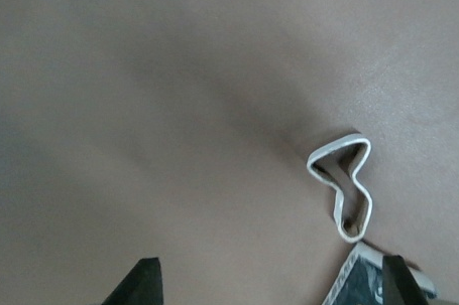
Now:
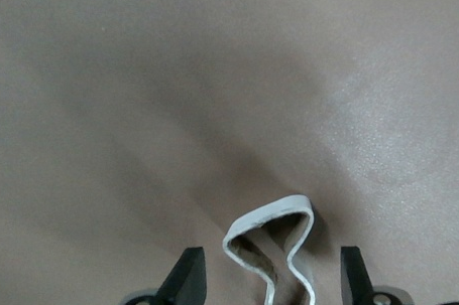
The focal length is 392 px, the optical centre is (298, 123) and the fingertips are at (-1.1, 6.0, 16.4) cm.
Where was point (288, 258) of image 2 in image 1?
[353, 175]
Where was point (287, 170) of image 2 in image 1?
[348, 115]
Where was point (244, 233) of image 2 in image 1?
[322, 158]
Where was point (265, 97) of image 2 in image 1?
[326, 66]
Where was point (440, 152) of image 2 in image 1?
out of view
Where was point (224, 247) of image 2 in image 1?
[308, 167]
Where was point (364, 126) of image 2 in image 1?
[405, 81]
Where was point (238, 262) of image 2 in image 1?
[318, 178]
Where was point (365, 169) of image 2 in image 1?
[406, 113]
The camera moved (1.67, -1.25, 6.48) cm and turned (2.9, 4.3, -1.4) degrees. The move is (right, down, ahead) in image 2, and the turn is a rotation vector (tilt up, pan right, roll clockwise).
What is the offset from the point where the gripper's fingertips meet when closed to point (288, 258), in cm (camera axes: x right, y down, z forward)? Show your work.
Same point in image 1: (353, 175)
Lens distortion: small
With the camera's turn undone = (353, 175) rotated by (-2.9, -4.3, 1.4) degrees = (322, 196)
Disparity in y = 196 - 258 = -62 px
Pixels from centre = 196 - 123 = 73 px
Depth = (focal length · move down - pixels from centre · move ahead) / disparity = (392 · (-1.25) - 73 · 6.48) / (-62) = (-490 - 473.04) / (-62) = -963.04 / (-62) = 15.5 cm
Right of the camera = (x - centre x) · depth / focal length = (288 - 298) · 15.5 / 392 = -0.4 cm
Down from the camera = (y - centre y) · depth / focal length = (258 - 123) · 15.5 / 392 = 5.3 cm
From the fingertips = (right, down, depth) - fingertips = (-0.4, 5.3, 15.5) - (-1.1, 6.0, 16.4) = (0.7, -0.7, -0.9) cm
Between the fingers? yes
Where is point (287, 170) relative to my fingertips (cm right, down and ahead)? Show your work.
Same point in image 1: (348, 115)
Lens distortion: small
With the camera's turn undone = (348, 115) rotated by (-2.9, -4.3, 1.4) degrees = (318, 136)
Disparity in y = 136 - 170 = -34 px
Pixels from centre = 136 - 123 = 13 px
Depth = (focal length · move down - pixels from centre · move ahead) / disparity = (392 · (-1.25) - 13 · 6.48) / (-34) = (-490 - 84.24) / (-34) = -574.24 / (-34) = 16.9 cm
Right of the camera = (x - centre x) · depth / focal length = (287 - 298) · 16.9 / 392 = -0.5 cm
Down from the camera = (y - centre y) · depth / focal length = (170 - 123) · 16.9 / 392 = 2.0 cm
From the fingertips = (right, down, depth) - fingertips = (-0.5, 2.0, 16.9) - (-1.1, 6.0, 16.4) = (0.6, -4.0, 0.5) cm
Between the fingers? no
